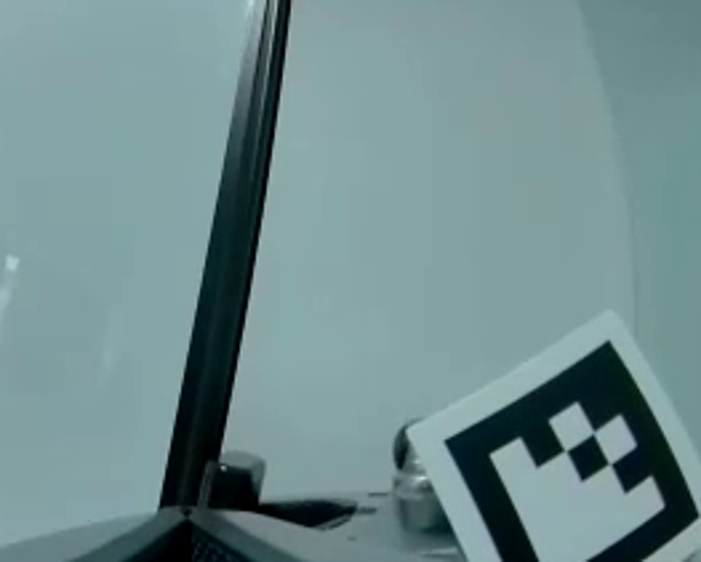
Can you tell how far the surface at (323, 62) is from the camera? Report lengths in centimetres. A rough figure will do.
110 cm.
How far away from the viewer does the surface at (294, 283) sit? Report lengths in centimetres. A rough figure will do.
94 cm.
Out of the surface at (403, 35) and the surface at (409, 299), which one is the farther away?
The surface at (403, 35).
How far into the scene is the surface at (345, 185), counting from the camera? Report lengths in centimetres. A rough figure will do.
101 cm.
Estimate the distance from the camera to the surface at (529, 342). Report lengths in centimetres. A rough figure will do.
98 cm.
From this vantage point, how far off is the surface at (475, 115)? Report lengths in centimetres. A rough figure will do.
109 cm.
